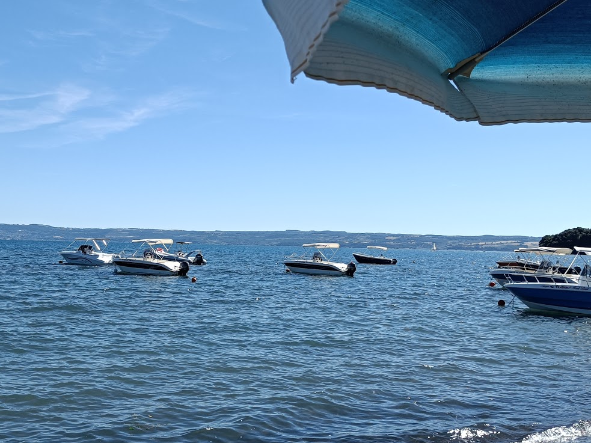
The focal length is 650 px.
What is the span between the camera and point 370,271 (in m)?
75.2

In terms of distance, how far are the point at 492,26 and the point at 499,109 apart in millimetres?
553

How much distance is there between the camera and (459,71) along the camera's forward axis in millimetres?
3227

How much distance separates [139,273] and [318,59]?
44637 mm

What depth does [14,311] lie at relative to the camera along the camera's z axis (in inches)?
924

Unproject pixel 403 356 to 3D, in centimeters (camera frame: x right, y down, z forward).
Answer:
(273, 346, 1684)

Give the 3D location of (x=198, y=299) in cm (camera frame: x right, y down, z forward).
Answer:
(-474, 383, 3147)

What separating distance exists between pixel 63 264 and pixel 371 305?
40462 mm

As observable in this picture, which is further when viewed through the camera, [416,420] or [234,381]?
[234,381]

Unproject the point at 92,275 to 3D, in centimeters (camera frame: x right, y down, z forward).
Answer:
(-1494, 398, 4674)

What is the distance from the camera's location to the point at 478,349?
61.2 ft

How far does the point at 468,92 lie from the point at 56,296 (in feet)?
96.8

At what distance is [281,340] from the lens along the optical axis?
18.8m

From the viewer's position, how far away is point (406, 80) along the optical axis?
2.79 m

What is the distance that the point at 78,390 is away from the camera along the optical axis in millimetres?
11604

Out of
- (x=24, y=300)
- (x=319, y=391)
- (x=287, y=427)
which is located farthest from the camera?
(x=24, y=300)

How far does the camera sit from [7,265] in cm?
5851

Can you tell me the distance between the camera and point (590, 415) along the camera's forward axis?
11.4 meters

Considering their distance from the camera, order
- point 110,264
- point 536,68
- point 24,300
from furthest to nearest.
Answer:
point 110,264 → point 24,300 → point 536,68

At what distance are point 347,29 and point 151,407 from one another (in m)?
9.28

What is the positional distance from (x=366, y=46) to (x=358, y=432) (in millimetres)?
8161

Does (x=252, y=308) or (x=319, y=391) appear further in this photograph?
(x=252, y=308)

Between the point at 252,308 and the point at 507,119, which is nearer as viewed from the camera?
the point at 507,119
